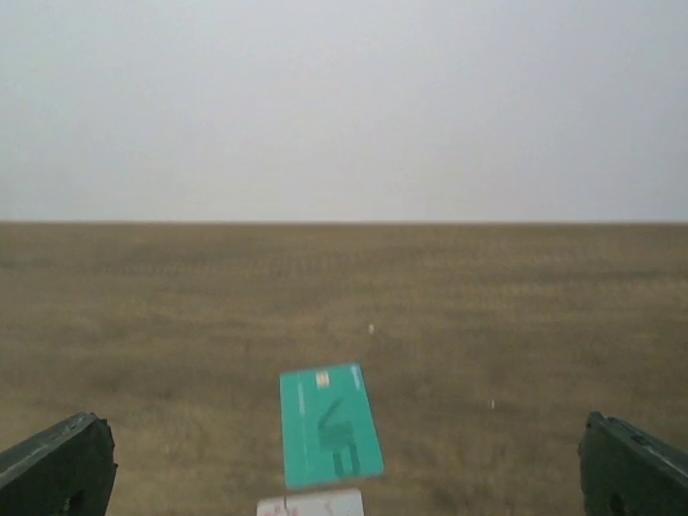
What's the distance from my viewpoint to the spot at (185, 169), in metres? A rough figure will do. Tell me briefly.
The z-distance from the camera to the spot at (185, 169) is 0.51 metres.
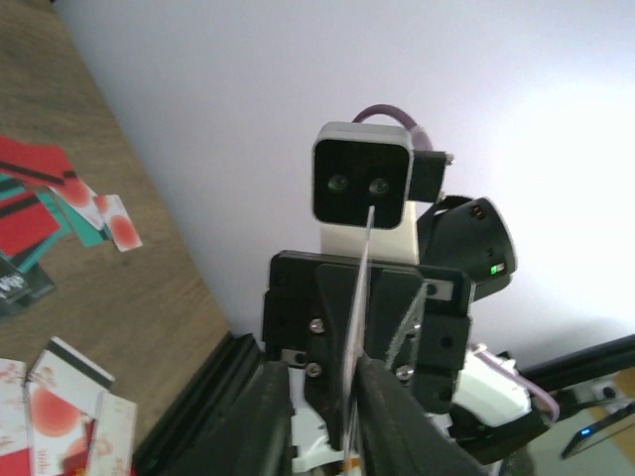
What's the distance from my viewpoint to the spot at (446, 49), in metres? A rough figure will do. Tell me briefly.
The z-distance from the camera to the spot at (446, 49) is 0.63 metres.
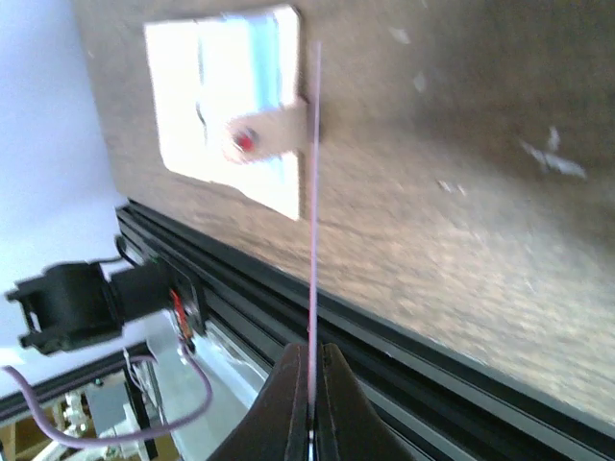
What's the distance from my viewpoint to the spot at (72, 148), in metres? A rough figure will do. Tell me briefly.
The z-distance from the camera to the spot at (72, 148) is 0.64 metres.
